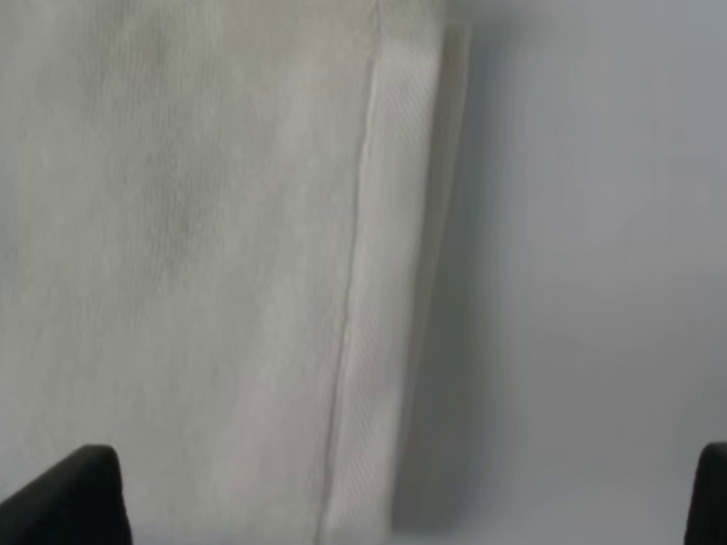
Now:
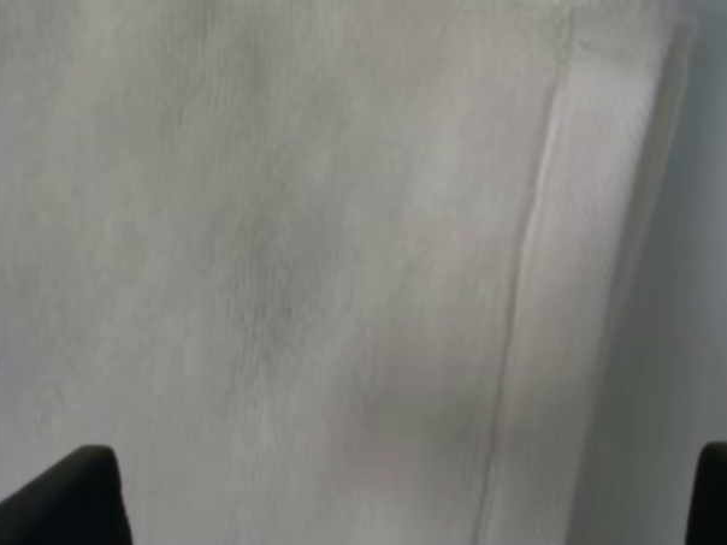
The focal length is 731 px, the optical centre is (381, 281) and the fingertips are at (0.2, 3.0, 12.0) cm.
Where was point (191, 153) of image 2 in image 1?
[110, 105]
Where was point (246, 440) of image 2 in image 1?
[152, 330]
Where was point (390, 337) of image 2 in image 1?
[267, 242]
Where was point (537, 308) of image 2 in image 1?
[373, 211]
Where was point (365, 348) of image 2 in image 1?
[248, 252]
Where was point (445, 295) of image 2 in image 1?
[307, 206]
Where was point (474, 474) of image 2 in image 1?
[333, 339]
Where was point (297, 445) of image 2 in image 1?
[194, 332]
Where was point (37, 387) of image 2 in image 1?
out of view
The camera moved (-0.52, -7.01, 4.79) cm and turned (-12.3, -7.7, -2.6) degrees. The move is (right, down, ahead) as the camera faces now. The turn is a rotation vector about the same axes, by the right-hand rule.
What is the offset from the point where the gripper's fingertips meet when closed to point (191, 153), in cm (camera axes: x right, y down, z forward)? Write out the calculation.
Match in image 1: (110, 105)
Lens distortion: small
Without the rotation = (110, 105) rotated by (12.3, 7.7, 2.6) degrees = (213, -73)
Disparity in y = -73 − 153 = -226 px
Pixels from centre = -73 − 281 = -354 px
Depth = (focal length × move down − pixels from centre × move ahead) / disparity = (731 × (-7.01) − (-354) × 4.79) / (-226) = (-5124.31 − (-1695.66)) / (-226) = -3428.65 / (-226) = 15.2 cm
Right of the camera = (x − centre x) × depth / focal length = (191 − 381) × 15.2 / 731 = -4.0 cm
Down from the camera = (y − centre y) × depth / focal length = (153 − 281) × 15.2 / 731 = -2.7 cm
Offset = (right, down, depth) − fingertips = (-4.0, -2.7, 15.2) − (0.2, 3.0, 12.0) = (-4.2, -5.7, 3.2) cm
Between the fingers? no
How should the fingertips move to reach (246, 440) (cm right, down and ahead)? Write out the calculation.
Match in image 1: (152, 330)
Lens distortion: small
Without the rotation = (152, 330) rotated by (12.3, 7.7, 2.6) degrees = (256, 165)
Disparity in y = 165 − 440 = -275 px
Pixels from centre = 165 − 281 = -116 px
Depth = (focal length × move down − pixels from centre × move ahead) / disparity = (731 × (-7.01) − (-116) × 4.79) / (-275) = (-5124.31 − (-555.64)) / (-275) = -4568.67 / (-275) = 16.6 cm
Right of the camera = (x − centre x) × depth / focal length = (246 − 381) × 16.6 / 731 = -3.1 cm
Down from the camera = (y − centre y) × depth / focal length = (440 − 281) × 16.6 / 731 = 3.6 cm
Offset = (right, down, depth) − fingertips = (-3.1, 3.6, 16.6) − (0.2, 3.0, 12.0) = (-3.3, 0.6, 4.6) cm
Between the fingers? no
